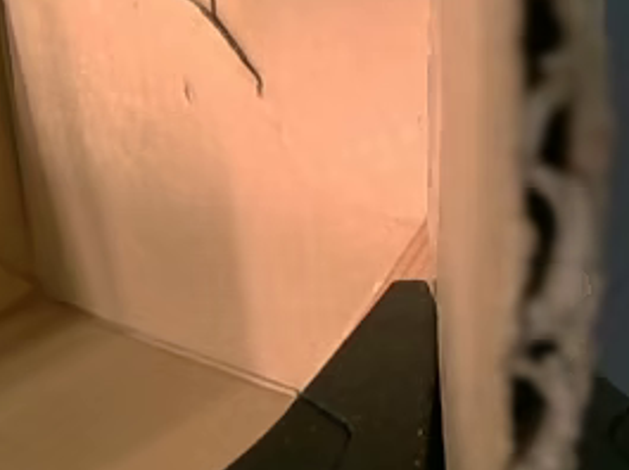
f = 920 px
lens-to-pixel (259, 312) distance (metres): 0.27
more distant of pixel (328, 373) / pixel (74, 22): pixel (74, 22)
closer to camera (pixel (271, 143) vs pixel (39, 293)): pixel (271, 143)
measured depth of pixel (124, 309) (metres): 0.31
pixel (217, 262) distance to camera (metres): 0.28
